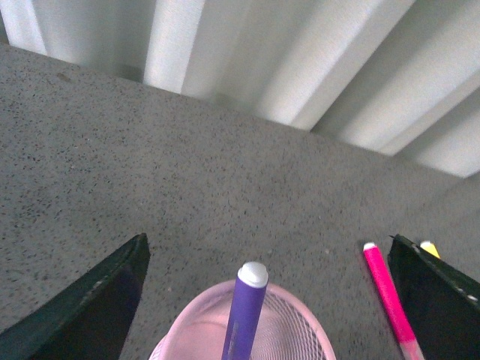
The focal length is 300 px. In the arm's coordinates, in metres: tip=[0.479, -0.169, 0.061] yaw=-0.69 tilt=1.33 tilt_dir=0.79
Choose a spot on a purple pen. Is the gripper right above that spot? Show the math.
Purple pen: at (244, 315)
Spot straight below the gripper: (209, 312)
Gap right in the picture ≈ 0.015 m
Gap up in the picture ≈ -0.002 m
Picture right, in the arm's axes = (cos(yaw), sin(yaw)) = (cos(-0.69), sin(-0.69)) = (0.771, -0.637)
Picture up, in the arm's axes = (-sin(yaw), cos(yaw)) = (0.637, 0.771)
Move = gap right × picture right + gap up × picture up = 0.015 × (0.771, -0.637) + (-0.002) × (0.637, 0.771) = (0.010, -0.011) m
Goal = tip + move = (0.479, -0.169) + (0.010, -0.011) = (0.489, -0.180) m
Distance to move = √(0.010² + (-0.011)²) = 0.015 m
Lined up (within 0.02 m)? 0.015 < 0.02, so yes
